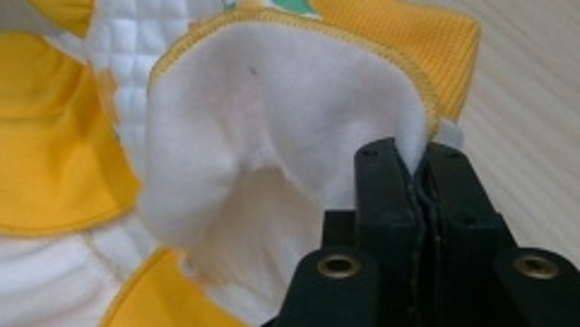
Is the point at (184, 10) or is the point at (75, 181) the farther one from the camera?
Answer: The point at (75, 181)
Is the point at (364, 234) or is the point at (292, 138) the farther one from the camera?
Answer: The point at (292, 138)
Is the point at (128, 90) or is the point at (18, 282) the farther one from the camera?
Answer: The point at (18, 282)
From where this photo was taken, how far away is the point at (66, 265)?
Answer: ~19.9 centimeters
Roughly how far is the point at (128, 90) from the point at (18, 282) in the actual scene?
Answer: ~8.6 centimeters
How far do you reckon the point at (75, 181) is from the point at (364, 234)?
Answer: ~16.0 centimeters
